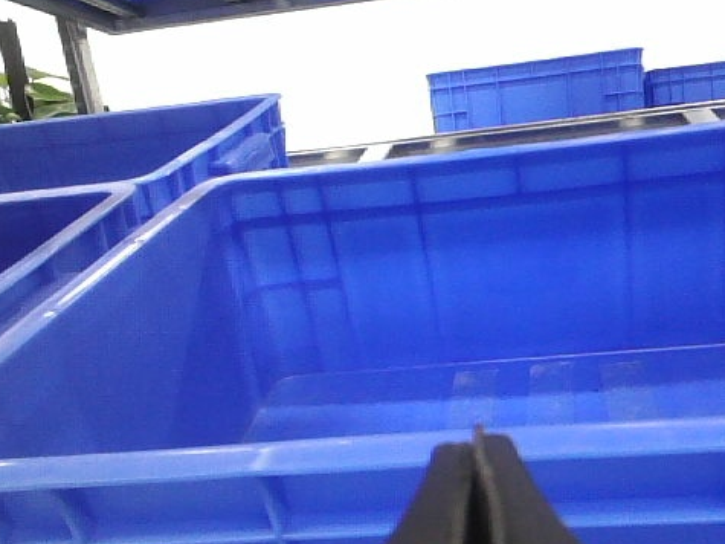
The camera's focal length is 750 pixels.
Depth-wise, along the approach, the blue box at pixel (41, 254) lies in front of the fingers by 29.8cm.
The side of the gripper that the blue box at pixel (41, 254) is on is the left.
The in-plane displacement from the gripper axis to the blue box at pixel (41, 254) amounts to 23.0cm to the left and 5.5cm down.
